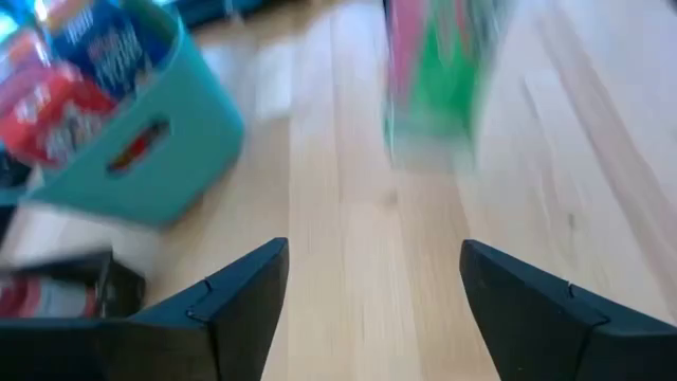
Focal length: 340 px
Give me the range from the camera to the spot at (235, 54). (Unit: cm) 42 cm
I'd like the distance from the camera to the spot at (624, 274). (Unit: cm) 20 cm
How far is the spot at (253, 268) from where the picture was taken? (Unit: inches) 3 in
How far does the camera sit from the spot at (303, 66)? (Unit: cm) 37 cm
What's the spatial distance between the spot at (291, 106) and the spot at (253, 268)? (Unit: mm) 295 mm
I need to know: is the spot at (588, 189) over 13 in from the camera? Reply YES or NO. NO
